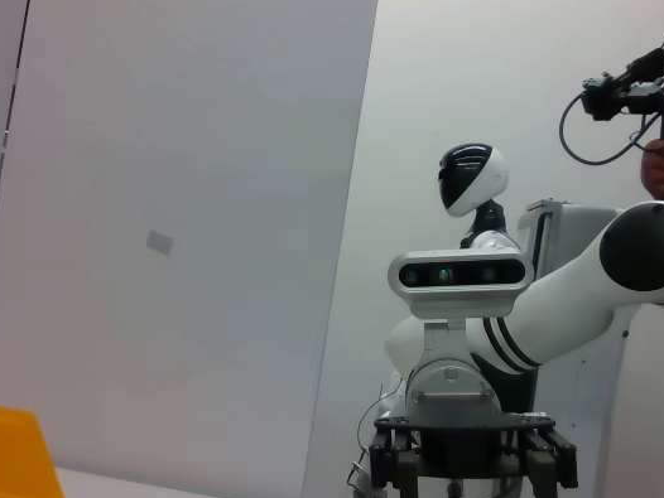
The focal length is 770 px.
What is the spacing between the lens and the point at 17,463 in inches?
21.26

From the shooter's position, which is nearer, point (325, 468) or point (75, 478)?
point (75, 478)

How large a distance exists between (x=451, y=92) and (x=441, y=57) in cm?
11.7

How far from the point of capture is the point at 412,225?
240.4 centimetres

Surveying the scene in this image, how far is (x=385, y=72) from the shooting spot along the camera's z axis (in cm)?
243.9

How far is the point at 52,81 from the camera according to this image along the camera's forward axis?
839 mm

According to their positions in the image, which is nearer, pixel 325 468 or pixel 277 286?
pixel 277 286

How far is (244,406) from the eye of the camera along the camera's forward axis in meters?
0.82

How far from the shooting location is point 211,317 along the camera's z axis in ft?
2.71

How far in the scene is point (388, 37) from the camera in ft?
8.02

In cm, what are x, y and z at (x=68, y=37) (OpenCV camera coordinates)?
(-29.0, -23.4, 84.0)

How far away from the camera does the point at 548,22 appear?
243.3 cm

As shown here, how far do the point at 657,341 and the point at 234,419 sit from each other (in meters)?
2.01

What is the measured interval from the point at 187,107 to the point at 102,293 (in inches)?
8.76

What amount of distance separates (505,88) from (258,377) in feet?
6.02

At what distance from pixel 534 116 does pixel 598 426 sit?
3.276 feet

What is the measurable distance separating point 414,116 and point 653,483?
1.36 meters

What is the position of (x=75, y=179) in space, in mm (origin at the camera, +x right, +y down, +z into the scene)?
(-281, -76, 835)

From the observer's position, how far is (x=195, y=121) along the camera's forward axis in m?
0.83

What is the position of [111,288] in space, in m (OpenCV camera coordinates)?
(-0.239, 0.043, 0.829)

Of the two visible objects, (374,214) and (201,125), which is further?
(374,214)
